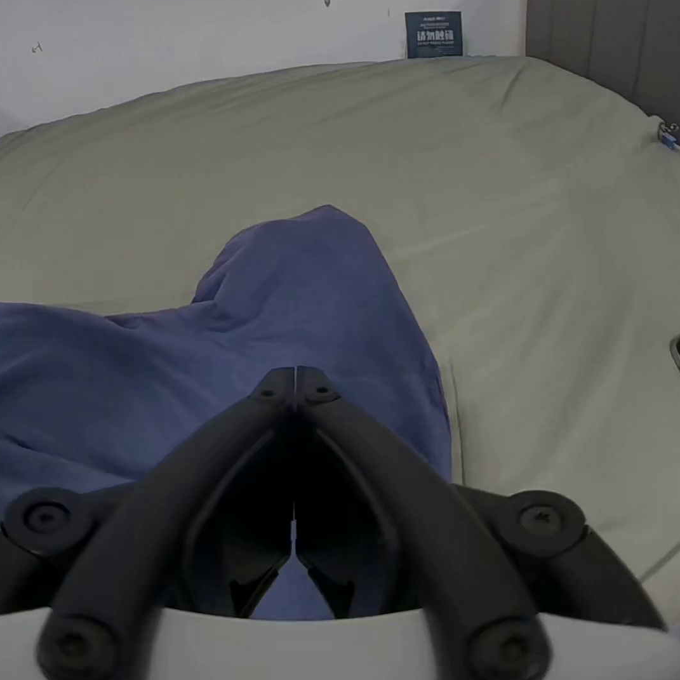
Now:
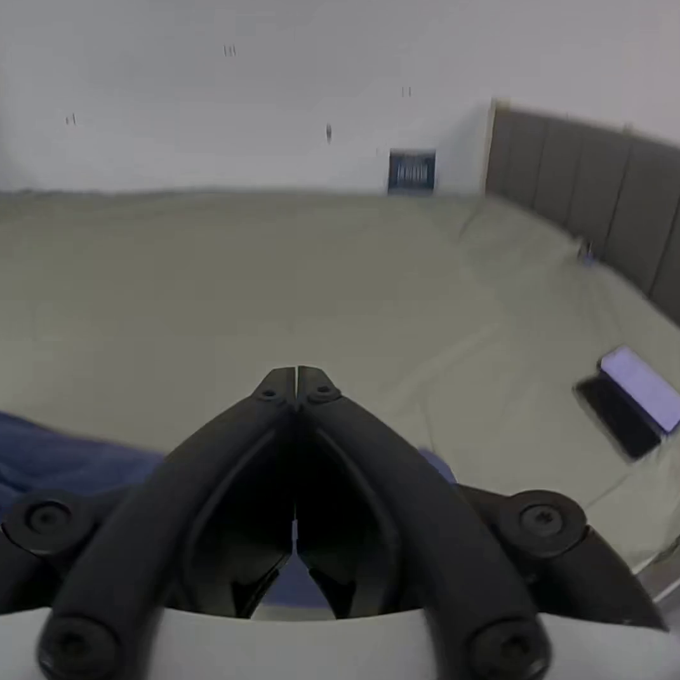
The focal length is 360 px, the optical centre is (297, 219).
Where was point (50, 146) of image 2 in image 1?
[23, 81]
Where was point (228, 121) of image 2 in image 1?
[203, 5]
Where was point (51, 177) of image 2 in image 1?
[32, 113]
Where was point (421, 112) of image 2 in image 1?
out of view
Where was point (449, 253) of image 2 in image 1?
[489, 131]
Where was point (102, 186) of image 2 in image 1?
[83, 108]
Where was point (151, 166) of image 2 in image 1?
[128, 74]
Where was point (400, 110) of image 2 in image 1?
out of view
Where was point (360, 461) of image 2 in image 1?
on the gripper
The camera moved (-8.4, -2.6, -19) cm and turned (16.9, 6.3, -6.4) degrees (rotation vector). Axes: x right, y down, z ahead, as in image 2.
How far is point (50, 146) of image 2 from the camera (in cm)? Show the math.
Same point in image 1: (23, 81)
Lens distortion: too large to triangulate
Depth ≈ 121.0 cm
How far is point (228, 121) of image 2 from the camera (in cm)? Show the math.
Same point in image 1: (203, 5)
Lens distortion: too large to triangulate
Depth ≈ 121.6 cm
